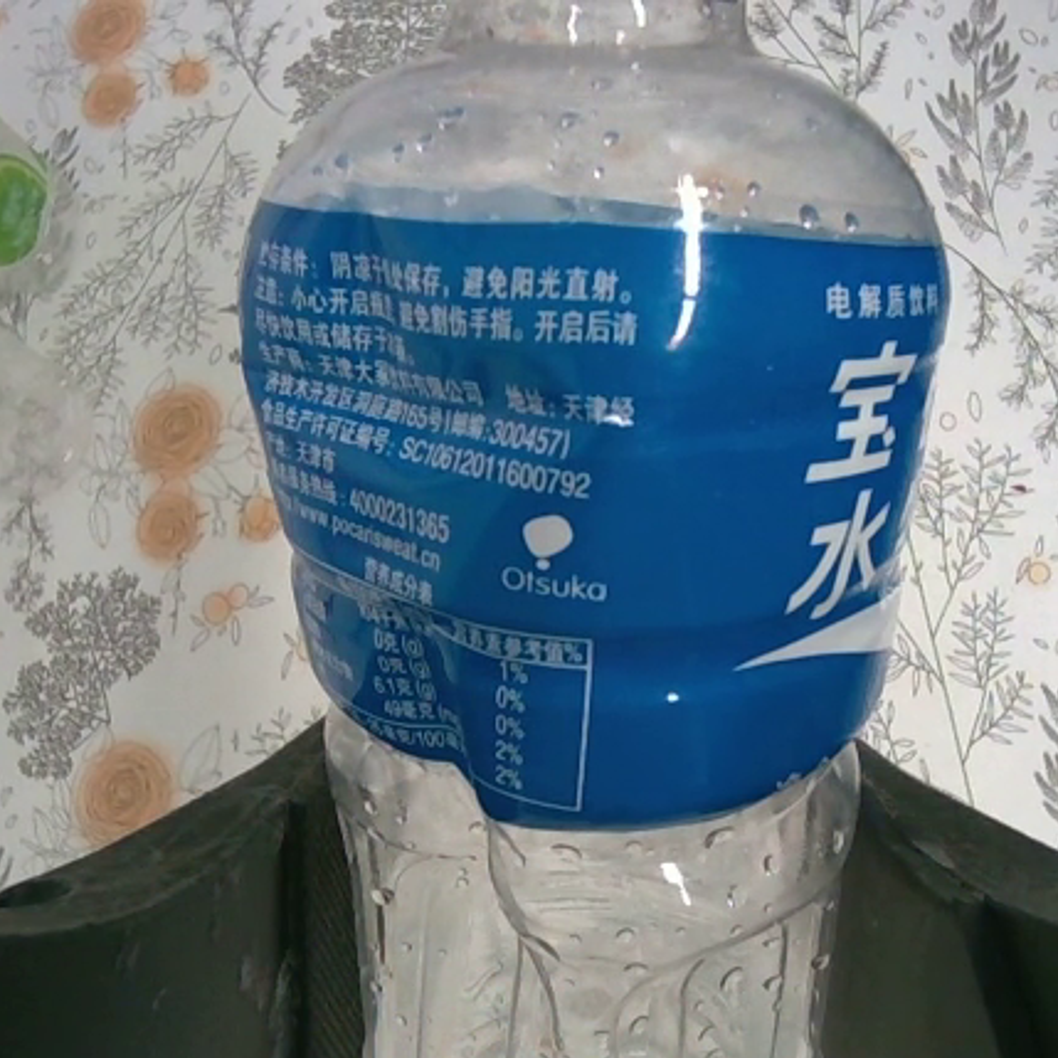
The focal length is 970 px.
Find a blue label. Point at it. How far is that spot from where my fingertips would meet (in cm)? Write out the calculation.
Where the fingertips would meet: at (588, 715), depth ≈ 14.9 cm
Blue label: at (598, 467), depth ≈ 6.4 cm
Ahead = object depth - fingertip depth = 6.4 - 14.9 = -8.5 cm
Right of the fingertips ≈ 0.0 cm
Down from the fingertips ≈ -2.7 cm
Total distance = √(ahead² + right² + down²) = √((-8.5)² + 0.0² + (-2.7)²) = 8.9 cm
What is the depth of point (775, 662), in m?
0.073
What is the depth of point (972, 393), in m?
0.348
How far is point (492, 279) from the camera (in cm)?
6.3
